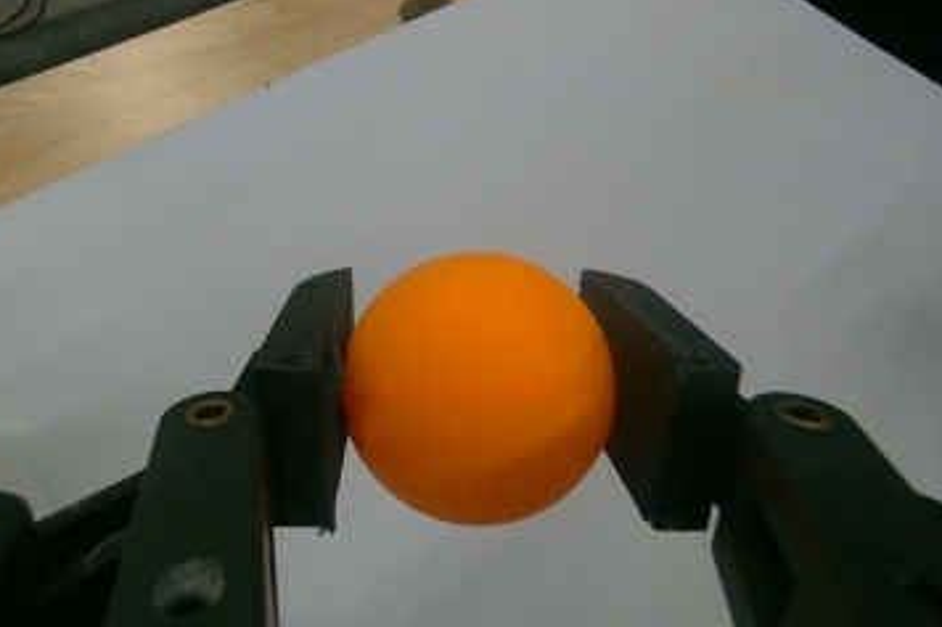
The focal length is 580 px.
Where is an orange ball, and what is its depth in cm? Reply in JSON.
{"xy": [480, 369], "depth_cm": 7.9}
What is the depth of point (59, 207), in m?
0.28
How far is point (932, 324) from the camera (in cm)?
30.8
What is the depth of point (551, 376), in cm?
7.9
